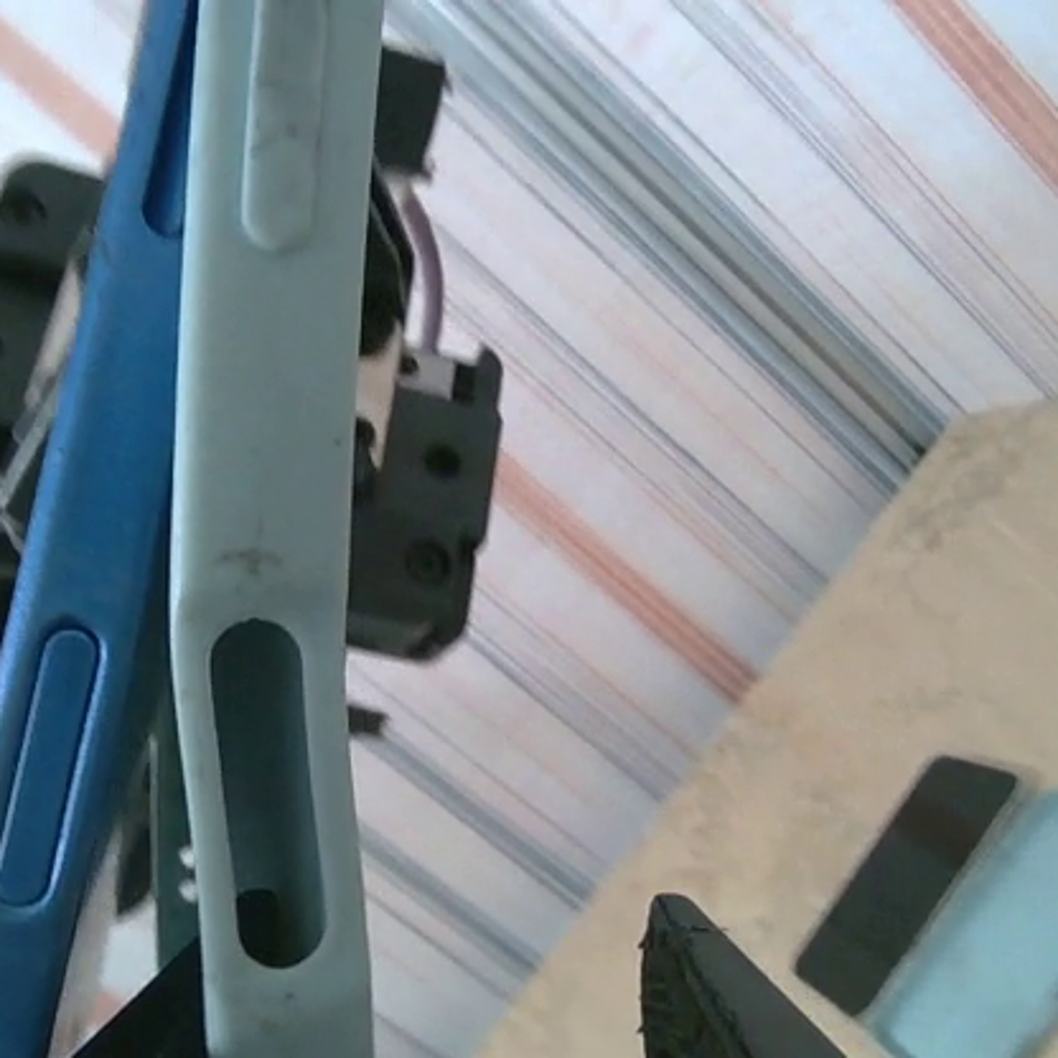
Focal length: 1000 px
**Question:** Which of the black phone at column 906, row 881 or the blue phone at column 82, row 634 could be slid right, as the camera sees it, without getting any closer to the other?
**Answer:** The black phone

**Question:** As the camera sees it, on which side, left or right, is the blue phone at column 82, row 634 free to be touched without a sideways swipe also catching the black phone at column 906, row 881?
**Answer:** Left

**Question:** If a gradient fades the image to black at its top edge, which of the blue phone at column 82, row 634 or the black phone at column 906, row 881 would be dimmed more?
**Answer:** The blue phone

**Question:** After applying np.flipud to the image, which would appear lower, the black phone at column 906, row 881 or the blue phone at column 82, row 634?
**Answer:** The blue phone

